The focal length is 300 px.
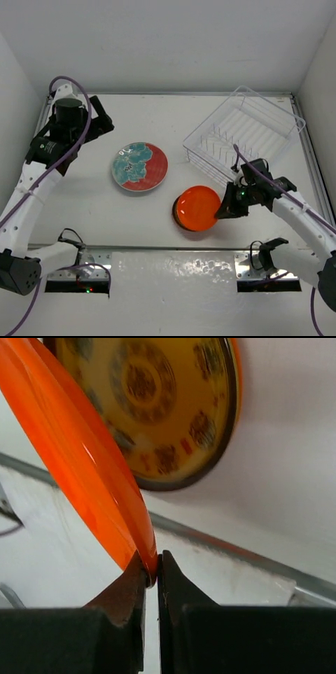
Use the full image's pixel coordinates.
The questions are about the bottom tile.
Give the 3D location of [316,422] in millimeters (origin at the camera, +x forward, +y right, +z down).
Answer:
(162, 79, -44)

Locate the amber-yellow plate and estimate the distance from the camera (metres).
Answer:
(152, 396), 0.198 metres

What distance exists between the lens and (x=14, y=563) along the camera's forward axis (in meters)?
0.65

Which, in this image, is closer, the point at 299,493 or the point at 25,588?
the point at 299,493

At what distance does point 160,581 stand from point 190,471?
0.12 metres

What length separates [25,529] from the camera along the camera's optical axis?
1.596 ft

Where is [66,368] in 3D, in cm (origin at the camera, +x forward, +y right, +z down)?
(21.7, -7.5, -10.2)

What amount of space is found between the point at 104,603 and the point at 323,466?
0.15 m

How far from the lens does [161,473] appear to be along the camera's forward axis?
224 mm

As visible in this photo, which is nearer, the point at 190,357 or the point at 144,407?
the point at 190,357

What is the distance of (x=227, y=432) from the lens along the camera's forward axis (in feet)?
0.56

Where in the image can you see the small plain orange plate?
(64,438)

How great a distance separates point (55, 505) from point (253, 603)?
0.857ft

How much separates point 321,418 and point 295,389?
21 millimetres

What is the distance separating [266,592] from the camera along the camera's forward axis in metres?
0.25

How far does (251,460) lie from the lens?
195mm

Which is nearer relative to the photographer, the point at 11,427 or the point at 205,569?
the point at 205,569

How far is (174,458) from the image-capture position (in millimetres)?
215

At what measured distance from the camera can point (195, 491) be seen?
0.24 meters
